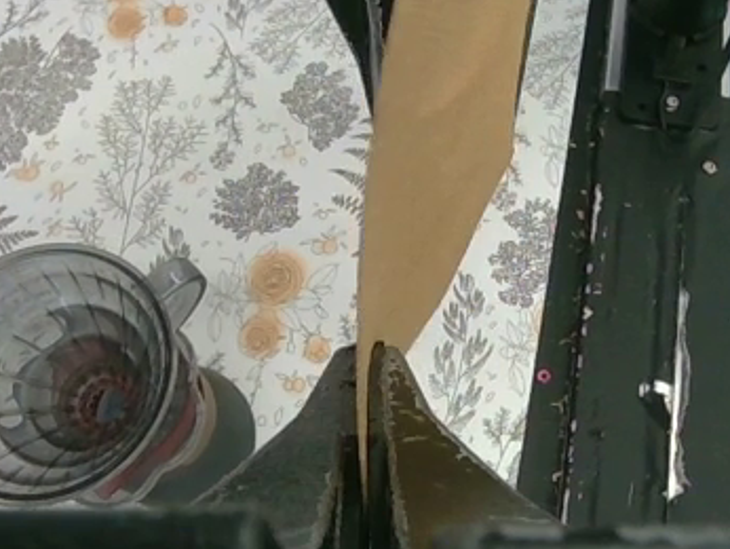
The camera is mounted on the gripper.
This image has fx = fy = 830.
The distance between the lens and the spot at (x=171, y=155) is 60 centimeters.
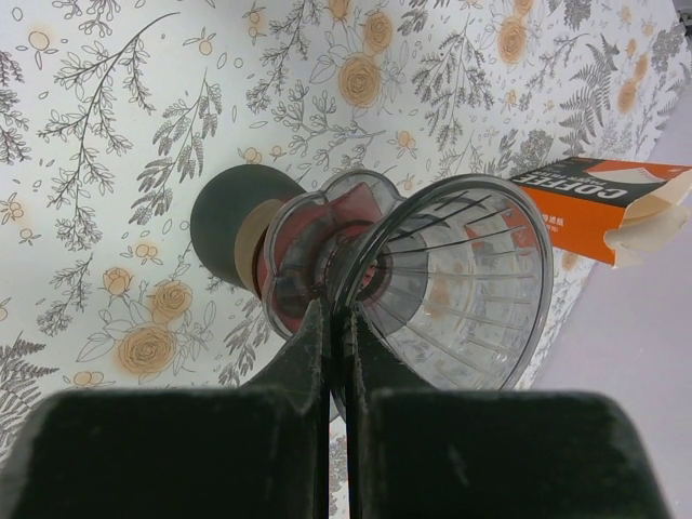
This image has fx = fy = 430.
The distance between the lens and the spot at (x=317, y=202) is 19 centimeters.
